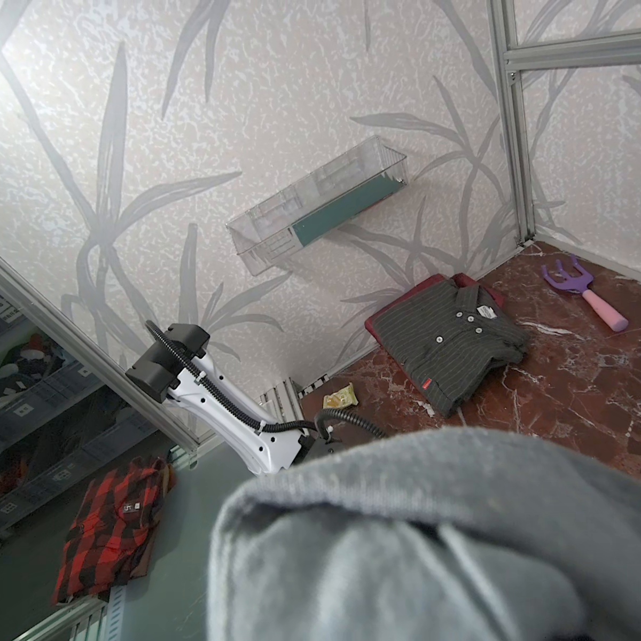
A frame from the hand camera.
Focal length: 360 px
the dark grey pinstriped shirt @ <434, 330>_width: 23.6 cm
